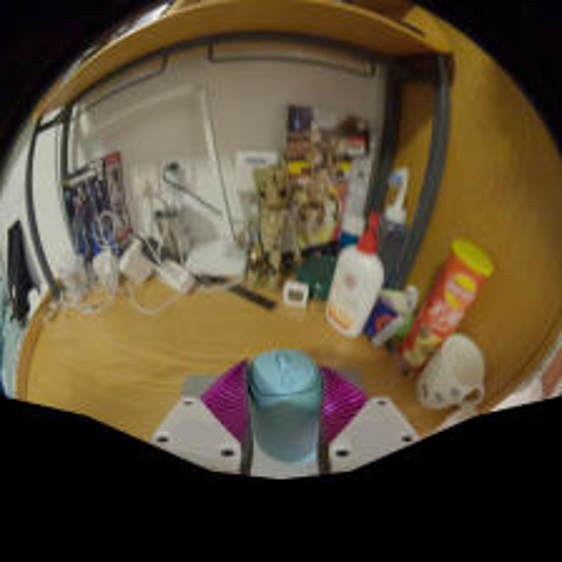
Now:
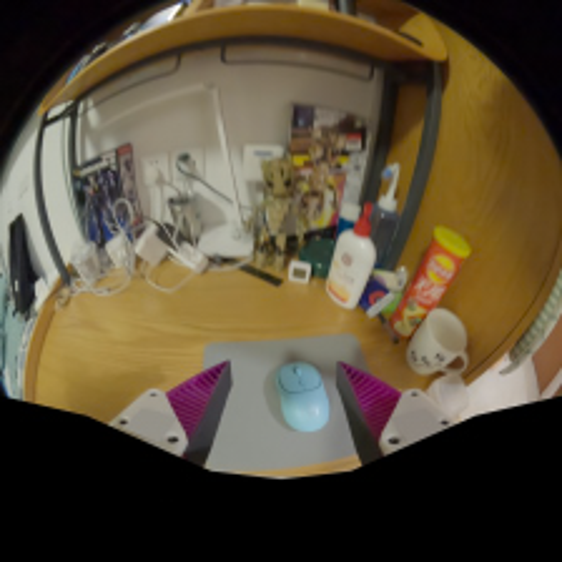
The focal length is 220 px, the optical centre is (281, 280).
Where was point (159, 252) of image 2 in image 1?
[144, 269]
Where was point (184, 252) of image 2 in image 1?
[168, 270]
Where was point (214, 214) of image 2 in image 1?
[205, 228]
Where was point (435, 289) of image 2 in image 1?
[452, 314]
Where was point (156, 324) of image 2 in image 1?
[136, 349]
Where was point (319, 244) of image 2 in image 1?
[320, 262]
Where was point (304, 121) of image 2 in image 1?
[301, 123]
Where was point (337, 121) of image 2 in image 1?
[337, 123]
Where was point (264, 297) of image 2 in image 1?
[255, 323]
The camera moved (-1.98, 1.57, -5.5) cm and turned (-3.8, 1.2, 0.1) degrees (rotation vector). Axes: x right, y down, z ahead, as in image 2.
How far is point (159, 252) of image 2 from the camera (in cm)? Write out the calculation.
Match in image 1: (144, 269)
Lens distortion: too large to triangulate
Depth by eye ≈ 46.8 cm
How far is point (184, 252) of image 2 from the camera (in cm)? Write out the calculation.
Match in image 1: (168, 270)
Lens distortion: too large to triangulate
Depth by eye ≈ 47.3 cm
